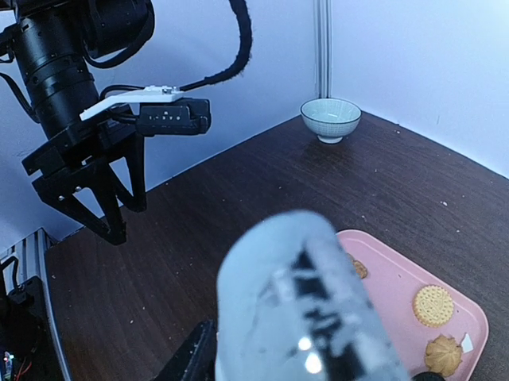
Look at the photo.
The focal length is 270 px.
> Want the tan cookie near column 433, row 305 closer to the image centre? Push it from which side, right or left?
right
> From the camera's perspective, if the gripper moves sideways to knock the tan cookie aside, is the gripper side closest to the tan cookie its left or right?
right
